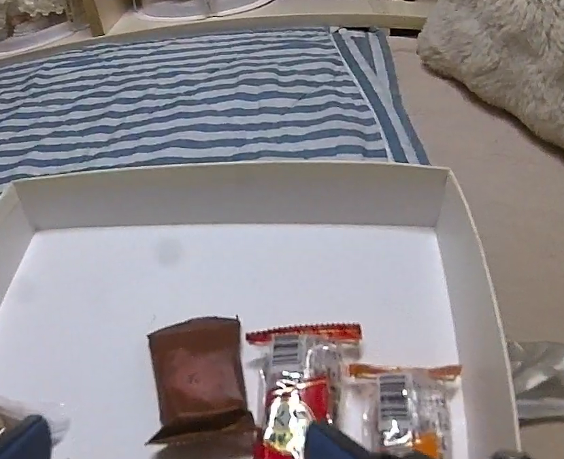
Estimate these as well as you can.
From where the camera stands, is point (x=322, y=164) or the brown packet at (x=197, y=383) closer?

The brown packet at (x=197, y=383).

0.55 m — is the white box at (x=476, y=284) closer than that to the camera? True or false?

True.

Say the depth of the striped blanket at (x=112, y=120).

0.463 m.

